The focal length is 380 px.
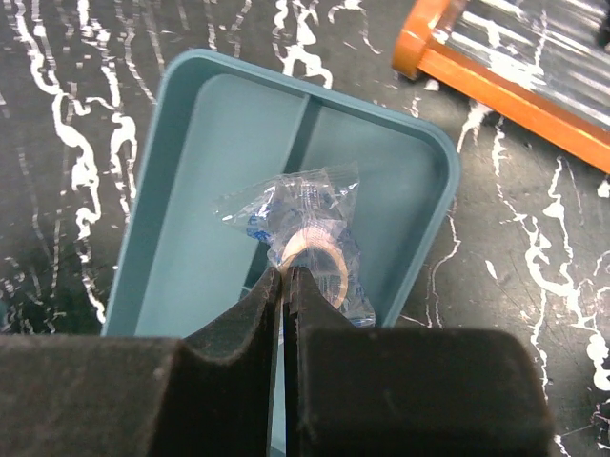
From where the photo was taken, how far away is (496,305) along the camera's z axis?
18.8 centimetres

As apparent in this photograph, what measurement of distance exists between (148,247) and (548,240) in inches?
8.76

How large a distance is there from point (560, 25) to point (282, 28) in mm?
130

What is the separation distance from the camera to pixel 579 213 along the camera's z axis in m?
0.171

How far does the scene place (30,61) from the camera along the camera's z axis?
0.832 feet

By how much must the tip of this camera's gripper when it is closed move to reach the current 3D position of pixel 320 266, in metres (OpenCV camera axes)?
(0.014, -0.003, 0.005)

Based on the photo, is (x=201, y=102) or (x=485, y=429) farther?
(x=201, y=102)

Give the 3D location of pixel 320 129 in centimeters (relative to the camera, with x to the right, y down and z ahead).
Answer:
(0.8, -5.5, 20.0)

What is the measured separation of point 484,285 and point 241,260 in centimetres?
13.5

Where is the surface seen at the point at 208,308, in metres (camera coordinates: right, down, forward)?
(-0.062, 0.049, 0.239)

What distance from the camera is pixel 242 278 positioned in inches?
8.96

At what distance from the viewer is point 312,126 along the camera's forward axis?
19.5 centimetres

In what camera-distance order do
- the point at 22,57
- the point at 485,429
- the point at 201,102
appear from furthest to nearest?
the point at 22,57 → the point at 201,102 → the point at 485,429

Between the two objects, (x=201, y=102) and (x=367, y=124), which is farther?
(x=201, y=102)

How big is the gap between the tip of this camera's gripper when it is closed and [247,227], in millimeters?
31

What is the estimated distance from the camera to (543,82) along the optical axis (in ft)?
0.542

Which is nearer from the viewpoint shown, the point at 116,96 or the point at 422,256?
the point at 422,256

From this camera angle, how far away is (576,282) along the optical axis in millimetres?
176

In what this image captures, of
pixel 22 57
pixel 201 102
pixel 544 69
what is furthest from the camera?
pixel 22 57

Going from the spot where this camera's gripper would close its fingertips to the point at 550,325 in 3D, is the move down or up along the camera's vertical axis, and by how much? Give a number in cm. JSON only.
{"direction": "down", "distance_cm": 2.9}

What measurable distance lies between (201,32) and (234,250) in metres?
0.127

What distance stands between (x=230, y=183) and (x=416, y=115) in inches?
4.31

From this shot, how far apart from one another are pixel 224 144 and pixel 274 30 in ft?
0.220

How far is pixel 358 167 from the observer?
0.644ft

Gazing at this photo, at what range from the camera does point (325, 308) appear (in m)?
0.097

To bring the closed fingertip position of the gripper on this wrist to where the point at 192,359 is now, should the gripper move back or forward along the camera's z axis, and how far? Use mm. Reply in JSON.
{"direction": "back", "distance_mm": 109}

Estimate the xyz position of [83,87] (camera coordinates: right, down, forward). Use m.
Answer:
(-0.146, -0.095, 0.244)
